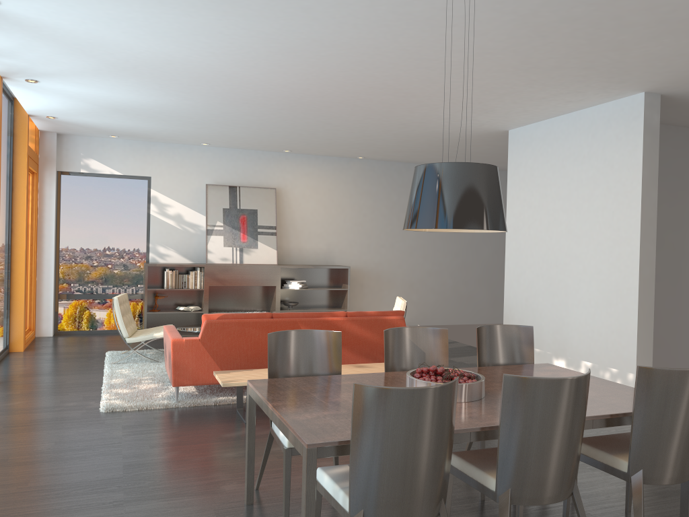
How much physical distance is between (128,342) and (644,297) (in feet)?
19.0

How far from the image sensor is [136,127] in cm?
862

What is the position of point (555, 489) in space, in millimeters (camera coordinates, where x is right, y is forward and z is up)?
(931, 2632, -1040)

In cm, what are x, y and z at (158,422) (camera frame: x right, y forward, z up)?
(-155, 496, -141)

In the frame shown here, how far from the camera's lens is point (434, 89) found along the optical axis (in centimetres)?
615

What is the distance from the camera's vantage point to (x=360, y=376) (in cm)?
363

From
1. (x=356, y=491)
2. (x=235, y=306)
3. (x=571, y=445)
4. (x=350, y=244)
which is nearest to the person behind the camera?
(x=356, y=491)

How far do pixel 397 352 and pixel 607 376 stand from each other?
3.55m

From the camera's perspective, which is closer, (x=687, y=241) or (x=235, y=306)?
(x=687, y=241)

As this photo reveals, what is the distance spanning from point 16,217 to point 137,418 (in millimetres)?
4232

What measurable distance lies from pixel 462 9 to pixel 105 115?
214 inches

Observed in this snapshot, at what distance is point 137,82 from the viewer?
6177mm

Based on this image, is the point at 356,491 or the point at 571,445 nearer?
the point at 356,491

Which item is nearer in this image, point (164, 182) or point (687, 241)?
point (687, 241)

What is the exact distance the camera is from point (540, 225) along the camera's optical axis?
750 cm

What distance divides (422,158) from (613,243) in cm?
499

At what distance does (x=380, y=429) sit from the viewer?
7.55ft

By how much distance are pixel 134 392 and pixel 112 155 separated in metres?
5.12

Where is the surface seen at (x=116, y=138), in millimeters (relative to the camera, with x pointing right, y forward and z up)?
(-3662, 9565, 1842)

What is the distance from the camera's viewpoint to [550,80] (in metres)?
5.73

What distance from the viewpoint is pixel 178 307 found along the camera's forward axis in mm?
9583

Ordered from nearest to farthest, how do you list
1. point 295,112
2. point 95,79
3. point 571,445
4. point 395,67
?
point 571,445, point 395,67, point 95,79, point 295,112

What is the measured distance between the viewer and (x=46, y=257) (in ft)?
30.1
